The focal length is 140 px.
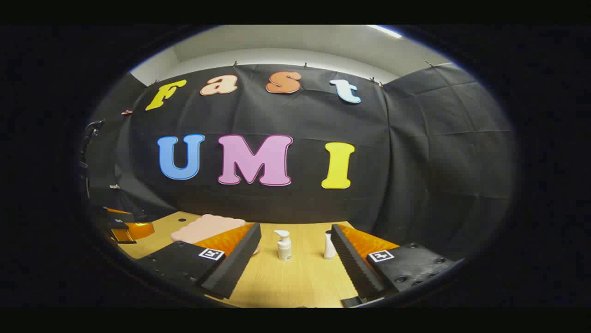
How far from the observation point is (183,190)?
60.3cm

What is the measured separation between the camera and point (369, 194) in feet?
2.489

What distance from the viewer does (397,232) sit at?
63.9cm

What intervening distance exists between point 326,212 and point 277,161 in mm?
408

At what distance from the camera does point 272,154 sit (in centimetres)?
62.6

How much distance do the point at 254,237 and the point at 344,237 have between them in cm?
8.4

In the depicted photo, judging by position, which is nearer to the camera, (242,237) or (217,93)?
(242,237)

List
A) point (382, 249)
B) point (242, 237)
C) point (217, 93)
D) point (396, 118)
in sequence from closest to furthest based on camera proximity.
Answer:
point (382, 249) → point (242, 237) → point (217, 93) → point (396, 118)

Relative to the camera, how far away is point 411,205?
0.598 metres

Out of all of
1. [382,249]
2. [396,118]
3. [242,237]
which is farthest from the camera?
[396,118]

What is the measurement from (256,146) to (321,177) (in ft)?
1.176

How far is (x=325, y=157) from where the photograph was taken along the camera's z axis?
0.672 metres

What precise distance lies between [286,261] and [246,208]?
37.2 centimetres

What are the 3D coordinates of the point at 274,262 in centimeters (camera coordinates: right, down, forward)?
(-8.0, 36.7, 43.6)

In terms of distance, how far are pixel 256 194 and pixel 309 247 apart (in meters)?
0.379

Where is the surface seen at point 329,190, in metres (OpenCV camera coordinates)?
(0.176, 0.074, 0.711)

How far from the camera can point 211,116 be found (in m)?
0.555

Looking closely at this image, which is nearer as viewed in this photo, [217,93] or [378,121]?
[217,93]

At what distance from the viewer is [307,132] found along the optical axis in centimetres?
63.7

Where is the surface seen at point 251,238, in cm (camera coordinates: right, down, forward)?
(-4.0, 6.2, 10.9)

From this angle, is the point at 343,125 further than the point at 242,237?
Yes

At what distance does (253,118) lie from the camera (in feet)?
1.928

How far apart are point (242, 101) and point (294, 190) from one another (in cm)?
58.3
